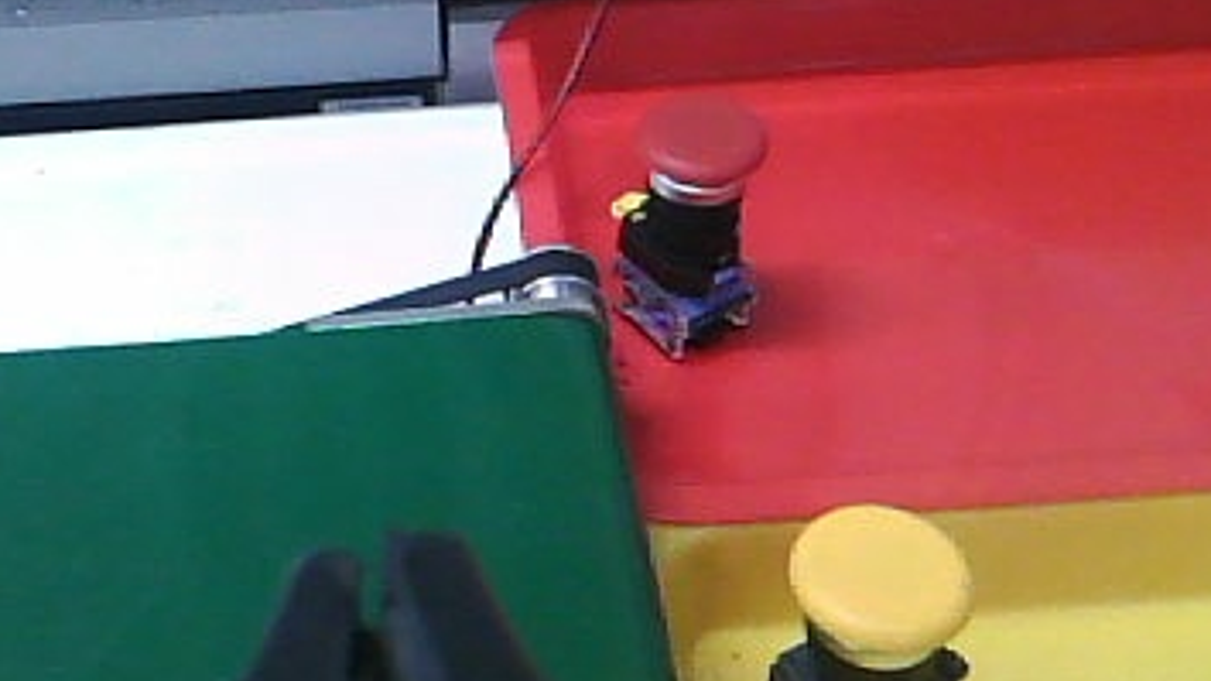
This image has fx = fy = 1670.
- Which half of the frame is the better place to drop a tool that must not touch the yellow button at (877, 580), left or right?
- left
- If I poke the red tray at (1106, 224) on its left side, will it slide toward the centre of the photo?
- no
